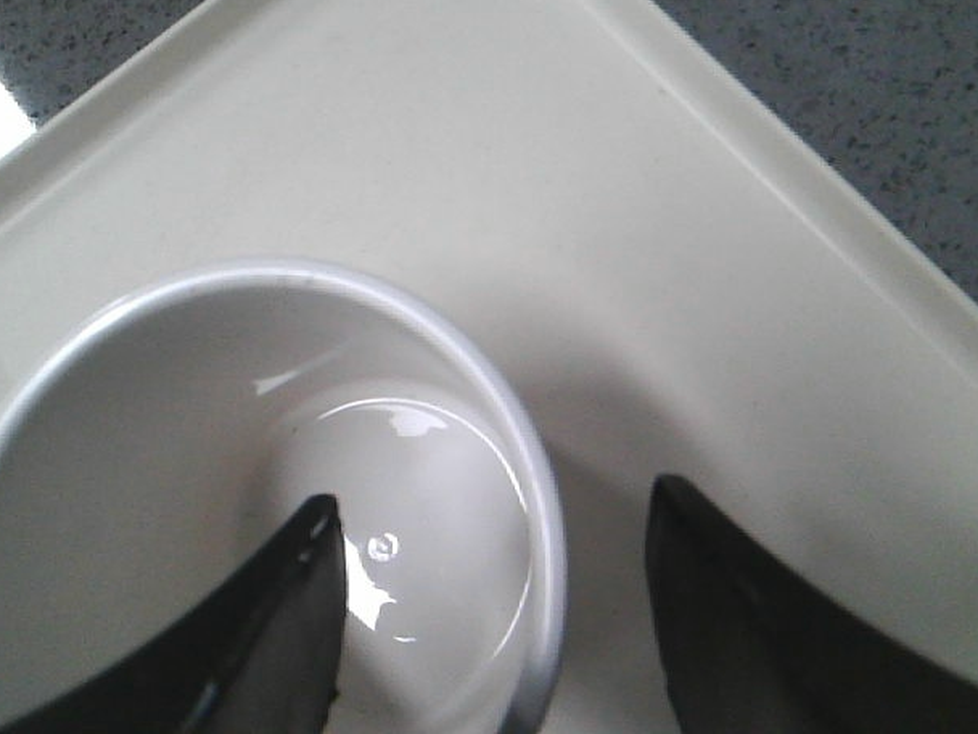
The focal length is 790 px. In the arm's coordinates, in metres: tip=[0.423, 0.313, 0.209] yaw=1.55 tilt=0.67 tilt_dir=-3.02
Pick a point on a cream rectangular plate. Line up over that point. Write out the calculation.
Cream rectangular plate: pixel (499, 137)
Going straight down, the gripper lands at: (509, 546)
Offset right in the picture ≈ -0.008 m
Offset up in the picture ≈ 0.113 m
Picture right, in the arm's axes = (cos(yaw), sin(yaw)) = (cos(1.55), sin(1.55)) = (0.021, 1.000)
Picture up, in the arm's axes = (-sin(yaw), cos(yaw)) = (-1.000, 0.021)
Move = offset right · picture right + offset up · picture up = -0.008 · (0.021, 1.000) + 0.113 · (-1.000, 0.021) = (-0.113, -0.006) m
Target = tip + move = (0.423, 0.313) + (-0.113, -0.006) = (0.310, 0.307) m
Distance to move = √((-0.113)² + (-0.006)²) = 0.113 m
Already lined up (within 0.02 m)? 0.113 ≥ 0.02, so no
